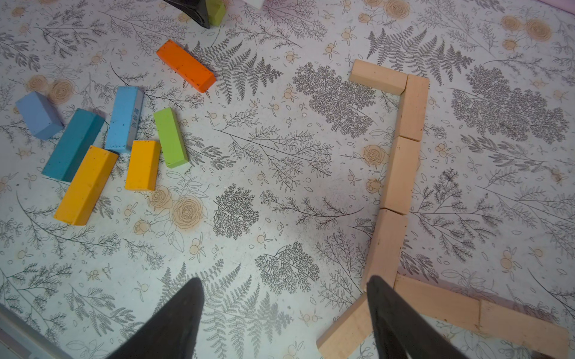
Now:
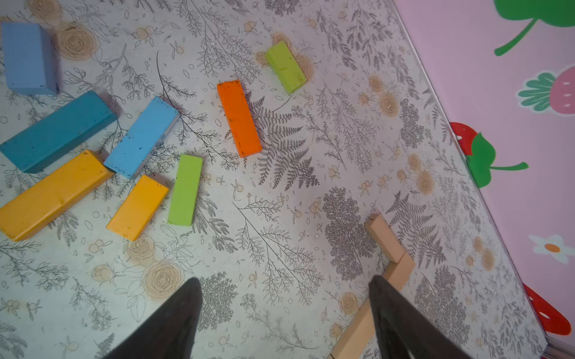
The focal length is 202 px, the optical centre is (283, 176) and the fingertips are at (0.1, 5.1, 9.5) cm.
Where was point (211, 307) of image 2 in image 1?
[237, 216]
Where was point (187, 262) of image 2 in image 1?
[199, 190]
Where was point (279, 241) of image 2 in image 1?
[270, 137]
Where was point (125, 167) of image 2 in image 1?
[119, 142]
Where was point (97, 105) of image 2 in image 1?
[85, 115]
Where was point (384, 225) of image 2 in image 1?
[372, 67]
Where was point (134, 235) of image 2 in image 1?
[146, 184]
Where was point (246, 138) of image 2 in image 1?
[196, 73]
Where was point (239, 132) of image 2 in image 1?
[188, 72]
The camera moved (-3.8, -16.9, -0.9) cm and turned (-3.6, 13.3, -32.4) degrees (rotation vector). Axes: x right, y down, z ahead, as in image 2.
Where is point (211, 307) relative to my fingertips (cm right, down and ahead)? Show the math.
Same point in image 1: (237, 216)
Lens distortion: small
Corrected for the turn = (237, 216) rotated by (3.6, -13.3, 32.4) degrees = (174, 160)
Parallax in y = 160 - 307 = -147 px
Pixels from centre = 160 - 176 = -16 px
Depth = (focal length * move down - pixels from centre * move ahead) / parallax = (202 * (-16.9) - (-16) * (-0.9)) / (-147) = (-3413.8 - 14.4) / (-147) = -3428.2 / (-147) = 23.3 cm
Right of the camera: about -8.3 cm
Down from the camera: about 14.2 cm
Offset = (right, down, depth) - fingertips = (-8.3, 14.2, 23.3) - (0.1, 5.1, 9.5) = (-8.4, 9.1, 13.8) cm
If I closed now, would that point be between the fingertips? no
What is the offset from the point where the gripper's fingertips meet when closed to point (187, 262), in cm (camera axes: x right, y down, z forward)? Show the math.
Same point in image 1: (199, 190)
Lens distortion: small
Corrected for the turn = (199, 190) rotated by (3.6, -13.3, 32.4) degrees = (149, 111)
Parallax in y = 111 - 262 = -151 px
Pixels from centre = 111 - 176 = -65 px
Depth = (focal length * move down - pixels from centre * move ahead) / parallax = (202 * (-16.9) - (-65) * (-0.9)) / (-151) = (-3413.8 - 58.5) / (-151) = -3472.3 / (-151) = 23.0 cm
Right of the camera: about -10.9 cm
Down from the camera: about 9.2 cm
Offset = (right, down, depth) - fingertips = (-10.9, 9.2, 23.0) - (0.1, 5.1, 9.5) = (-11.0, 4.1, 13.5) cm
If I closed now, would that point be between the fingertips? no
